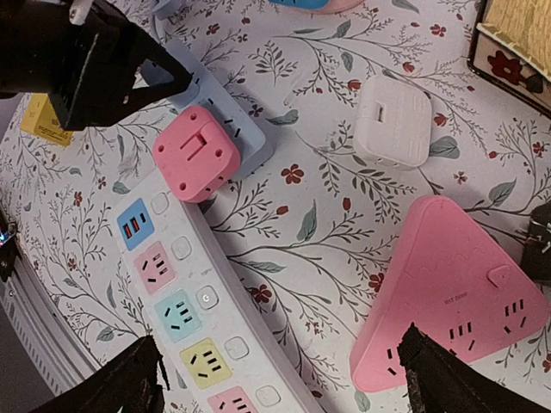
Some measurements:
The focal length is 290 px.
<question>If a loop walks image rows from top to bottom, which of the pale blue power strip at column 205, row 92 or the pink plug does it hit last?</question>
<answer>The pink plug</answer>
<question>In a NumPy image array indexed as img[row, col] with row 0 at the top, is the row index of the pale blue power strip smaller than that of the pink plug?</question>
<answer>Yes</answer>
